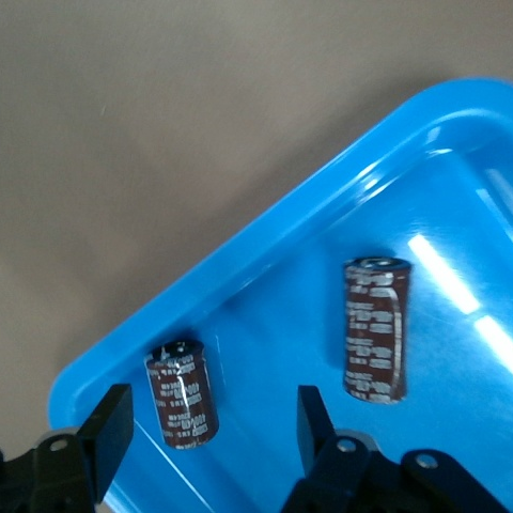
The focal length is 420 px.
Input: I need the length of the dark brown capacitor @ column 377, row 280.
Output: 6.3 cm end to end.
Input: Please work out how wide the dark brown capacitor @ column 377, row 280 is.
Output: Close to 2.4 cm.
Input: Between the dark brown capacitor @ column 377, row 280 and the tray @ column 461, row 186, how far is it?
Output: Estimated: 6.1 cm.
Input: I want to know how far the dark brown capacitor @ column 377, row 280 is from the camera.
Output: 16.9 cm.
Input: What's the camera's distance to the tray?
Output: About 18.4 cm.
